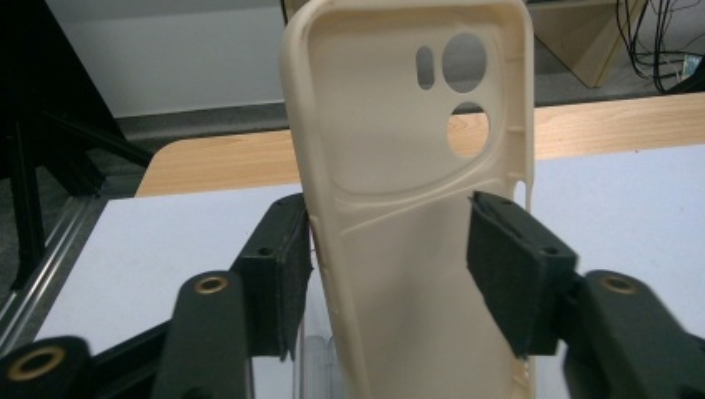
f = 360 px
Q: Identify the one closer to the camera: the cream phone case at pixel (399, 206) or pixel (680, 123). Reply in plain English.
A: The cream phone case at pixel (399, 206) is nearer the lens.
Q: Identify the one closer to the camera: pixel (170, 366) or pixel (175, 288). Reply in plain English.
A: Pixel (170, 366) is nearer the lens.
Q: Identify the one closer to the camera: pixel (162, 19) or pixel (682, 358). Reply in plain English.
A: Pixel (682, 358) is nearer the lens.
Q: Identify the one closer to the camera: pixel (145, 271) or pixel (369, 182). Reply in plain English.
A: Pixel (369, 182) is nearer the lens.
Q: Work out how far pixel (369, 182) is from the cream phone case at pixel (399, 206). Reply in plain English.
A: I get 1.5cm.
